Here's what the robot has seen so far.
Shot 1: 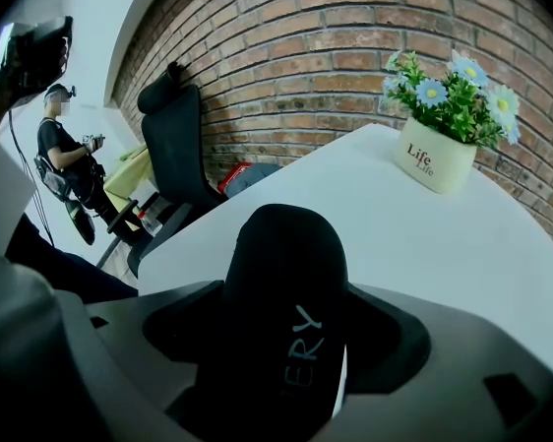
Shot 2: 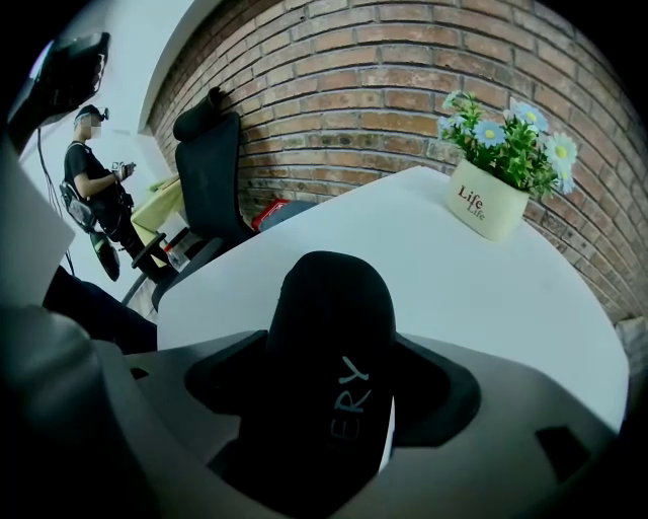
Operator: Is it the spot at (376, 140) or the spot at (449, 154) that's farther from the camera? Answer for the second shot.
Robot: spot at (376, 140)
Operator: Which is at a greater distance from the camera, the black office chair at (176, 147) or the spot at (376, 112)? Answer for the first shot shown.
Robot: black office chair at (176, 147)
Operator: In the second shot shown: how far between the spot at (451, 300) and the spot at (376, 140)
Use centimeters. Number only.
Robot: 44.3
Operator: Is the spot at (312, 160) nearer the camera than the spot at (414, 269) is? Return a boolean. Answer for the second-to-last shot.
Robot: false
